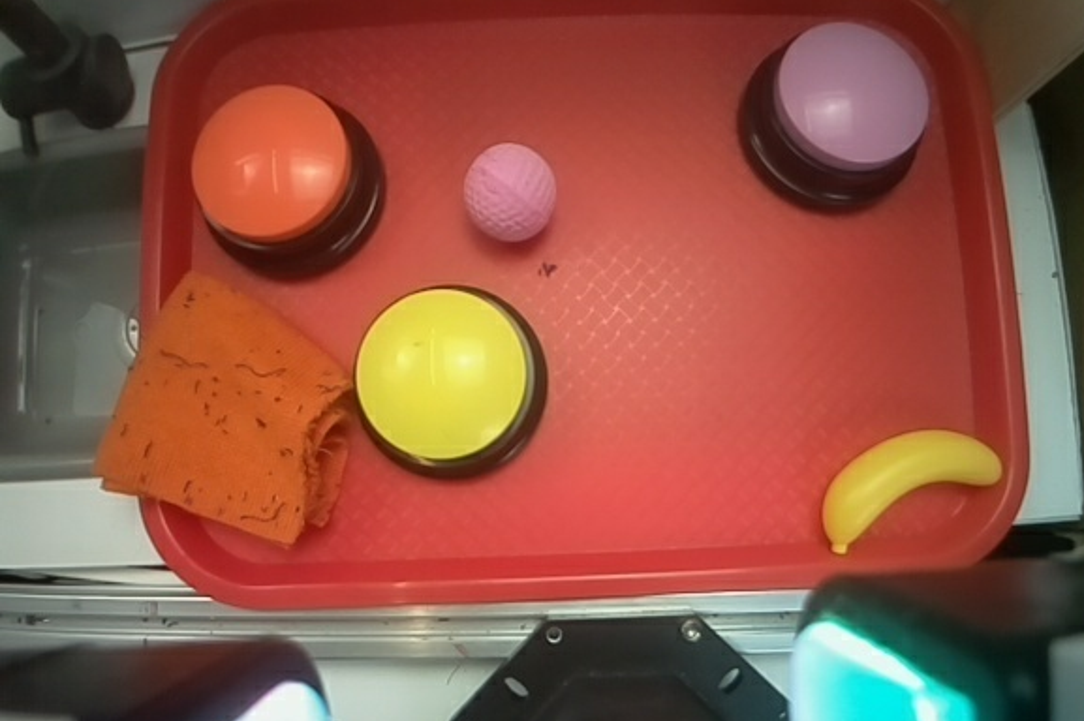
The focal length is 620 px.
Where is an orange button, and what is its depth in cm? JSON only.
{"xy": [284, 166], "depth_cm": 25.5}
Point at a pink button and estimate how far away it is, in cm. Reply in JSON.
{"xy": [848, 104], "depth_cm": 26.0}
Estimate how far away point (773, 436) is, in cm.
28.5
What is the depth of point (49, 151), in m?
0.293
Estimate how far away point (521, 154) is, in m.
0.256
